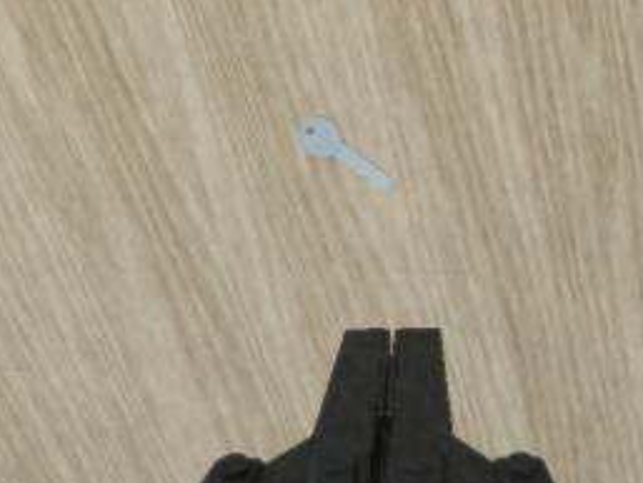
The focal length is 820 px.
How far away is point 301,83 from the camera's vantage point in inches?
14.92

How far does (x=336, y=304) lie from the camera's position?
42.8 centimetres

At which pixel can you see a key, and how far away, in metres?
(334,143), 0.386 metres

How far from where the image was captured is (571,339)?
16.39 inches

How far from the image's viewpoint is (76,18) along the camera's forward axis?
38.2 cm

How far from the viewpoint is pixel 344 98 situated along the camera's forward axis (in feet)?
1.243
